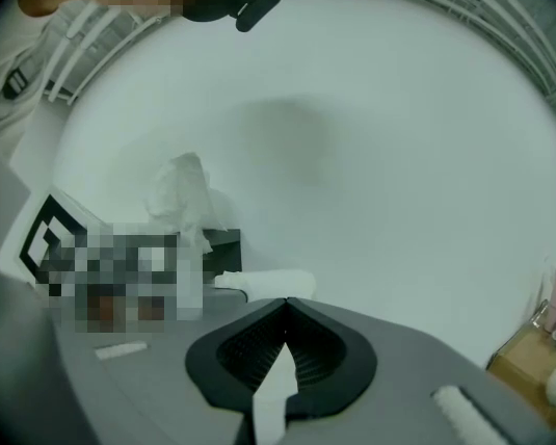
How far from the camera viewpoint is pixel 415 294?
0.701ft

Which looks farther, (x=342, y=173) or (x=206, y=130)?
(x=206, y=130)

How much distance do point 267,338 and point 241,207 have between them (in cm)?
22.2

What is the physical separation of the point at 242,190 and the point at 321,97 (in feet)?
0.823

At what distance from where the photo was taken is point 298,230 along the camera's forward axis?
255mm

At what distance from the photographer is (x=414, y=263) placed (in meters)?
0.219

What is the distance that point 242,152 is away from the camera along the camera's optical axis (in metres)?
0.280

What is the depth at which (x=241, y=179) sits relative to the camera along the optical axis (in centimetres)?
27.6

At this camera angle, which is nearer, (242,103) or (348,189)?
(348,189)

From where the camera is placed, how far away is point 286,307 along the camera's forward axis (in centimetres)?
9.8

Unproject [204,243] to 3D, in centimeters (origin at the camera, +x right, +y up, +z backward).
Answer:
(-8.8, -2.6, -17.9)

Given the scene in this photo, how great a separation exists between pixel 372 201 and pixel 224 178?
10.50 inches

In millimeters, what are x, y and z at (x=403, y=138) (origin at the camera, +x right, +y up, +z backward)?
(245, 165, -233)

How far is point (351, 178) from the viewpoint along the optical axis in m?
0.246

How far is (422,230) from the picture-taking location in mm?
220

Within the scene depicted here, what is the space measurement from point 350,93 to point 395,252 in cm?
33.0

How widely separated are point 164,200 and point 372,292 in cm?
34.2

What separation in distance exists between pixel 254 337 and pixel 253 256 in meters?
0.198

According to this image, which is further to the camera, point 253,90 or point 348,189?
point 253,90

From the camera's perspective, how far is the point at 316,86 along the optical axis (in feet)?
0.875

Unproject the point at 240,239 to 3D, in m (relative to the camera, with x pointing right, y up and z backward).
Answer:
(-0.065, -0.030, -0.270)
